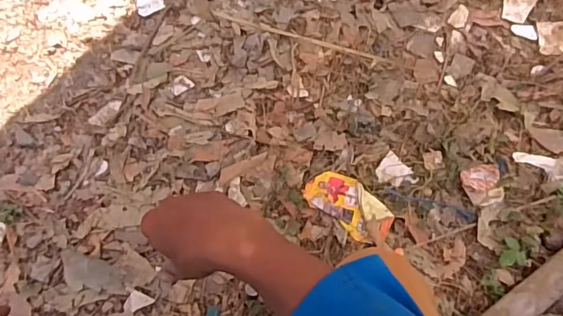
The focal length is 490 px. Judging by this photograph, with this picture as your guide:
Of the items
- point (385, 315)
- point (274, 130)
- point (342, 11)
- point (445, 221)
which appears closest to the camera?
point (385, 315)

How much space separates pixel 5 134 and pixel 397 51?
0.882 metres

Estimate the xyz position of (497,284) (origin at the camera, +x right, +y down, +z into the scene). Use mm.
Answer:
(393, 229, 892)

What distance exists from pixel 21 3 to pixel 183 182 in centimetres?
63.7

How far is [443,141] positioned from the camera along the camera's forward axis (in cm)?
103.2

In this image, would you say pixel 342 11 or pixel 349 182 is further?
pixel 342 11

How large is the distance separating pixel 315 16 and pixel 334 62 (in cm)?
13.9

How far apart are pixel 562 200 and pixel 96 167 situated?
931 millimetres

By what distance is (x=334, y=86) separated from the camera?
1.098m

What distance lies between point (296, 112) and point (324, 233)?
0.908ft

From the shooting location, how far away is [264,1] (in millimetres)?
1201

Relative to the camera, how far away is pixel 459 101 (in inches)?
42.27

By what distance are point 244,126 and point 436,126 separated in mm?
410

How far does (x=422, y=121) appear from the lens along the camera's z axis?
1.054m

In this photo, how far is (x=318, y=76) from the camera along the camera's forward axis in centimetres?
110.9

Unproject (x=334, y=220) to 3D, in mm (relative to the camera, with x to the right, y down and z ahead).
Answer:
(106, 124, 971)

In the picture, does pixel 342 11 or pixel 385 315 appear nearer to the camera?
pixel 385 315

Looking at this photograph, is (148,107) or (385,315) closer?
(385,315)

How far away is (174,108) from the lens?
3.540ft

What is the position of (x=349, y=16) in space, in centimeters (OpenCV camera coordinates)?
(16.4, -33.8, 117.3)

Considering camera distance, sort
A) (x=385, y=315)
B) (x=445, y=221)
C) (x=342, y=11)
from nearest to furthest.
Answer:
1. (x=385, y=315)
2. (x=445, y=221)
3. (x=342, y=11)

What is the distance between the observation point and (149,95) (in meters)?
1.086

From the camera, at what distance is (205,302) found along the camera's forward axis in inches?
35.83
